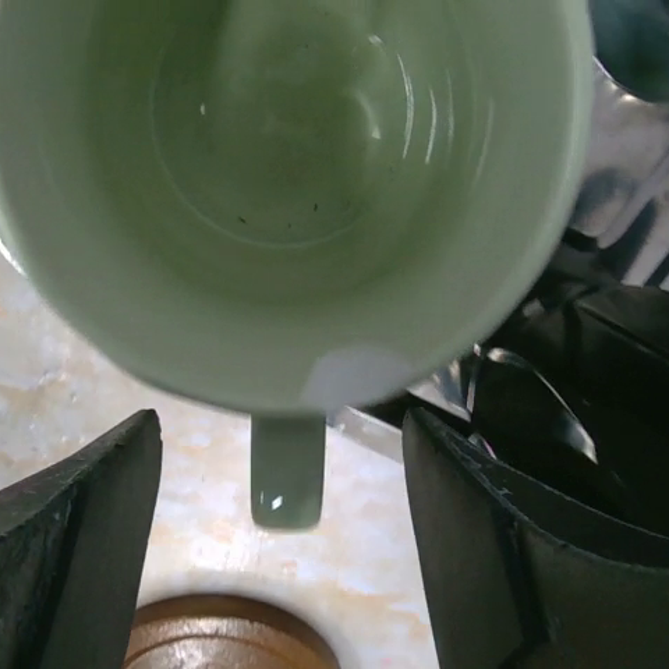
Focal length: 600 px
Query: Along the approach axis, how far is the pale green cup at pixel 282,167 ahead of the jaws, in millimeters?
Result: Around 65 millimeters
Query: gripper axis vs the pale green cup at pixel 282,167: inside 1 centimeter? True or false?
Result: False
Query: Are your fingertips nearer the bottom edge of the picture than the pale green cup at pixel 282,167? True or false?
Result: True
